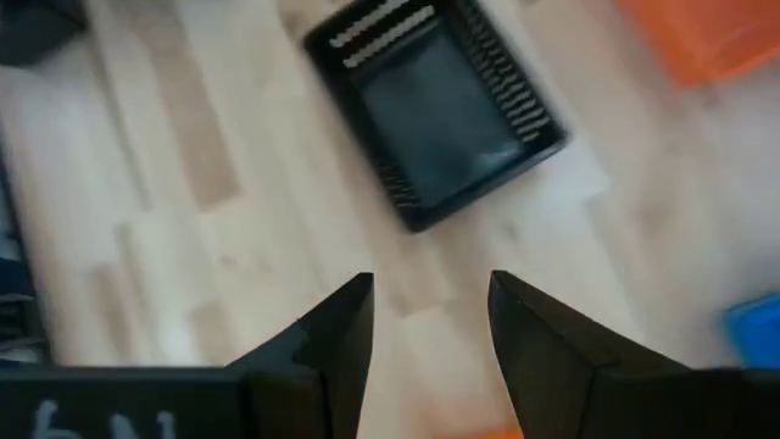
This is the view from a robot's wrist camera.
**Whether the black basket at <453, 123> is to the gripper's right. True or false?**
true

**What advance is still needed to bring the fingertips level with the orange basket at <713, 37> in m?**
~0.197m

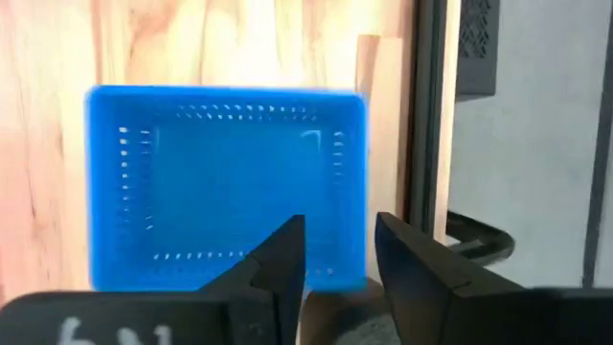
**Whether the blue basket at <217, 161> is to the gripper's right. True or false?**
false

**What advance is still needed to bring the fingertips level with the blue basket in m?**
~0.137m

